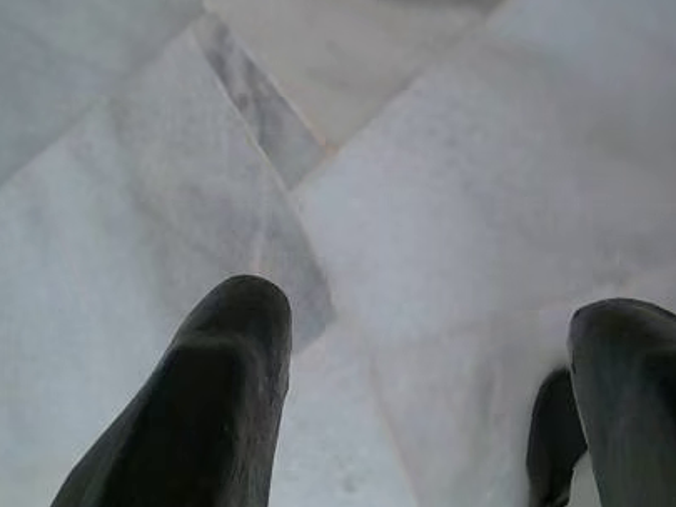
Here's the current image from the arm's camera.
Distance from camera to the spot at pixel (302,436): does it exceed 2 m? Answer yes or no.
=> no
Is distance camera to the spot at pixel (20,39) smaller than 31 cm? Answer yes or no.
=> no
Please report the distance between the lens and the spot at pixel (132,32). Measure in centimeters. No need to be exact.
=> roughly 71 cm
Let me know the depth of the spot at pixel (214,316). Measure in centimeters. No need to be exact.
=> roughly 9 cm
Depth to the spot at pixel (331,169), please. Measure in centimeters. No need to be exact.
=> roughly 66 cm
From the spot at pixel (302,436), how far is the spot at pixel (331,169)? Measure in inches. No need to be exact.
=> roughly 10 in
